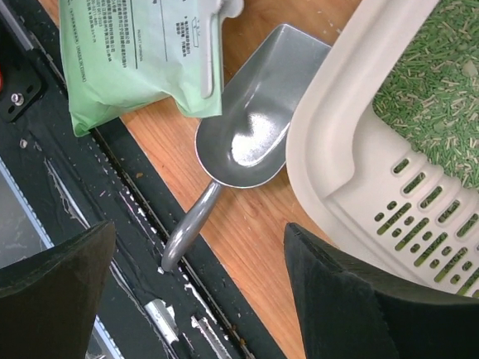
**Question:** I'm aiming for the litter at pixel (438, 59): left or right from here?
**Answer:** right

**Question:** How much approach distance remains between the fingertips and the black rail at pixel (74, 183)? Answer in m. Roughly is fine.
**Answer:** around 0.16 meters

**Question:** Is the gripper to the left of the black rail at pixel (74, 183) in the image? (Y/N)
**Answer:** N

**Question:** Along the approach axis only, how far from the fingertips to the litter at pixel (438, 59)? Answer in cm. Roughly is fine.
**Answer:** around 15 centimeters

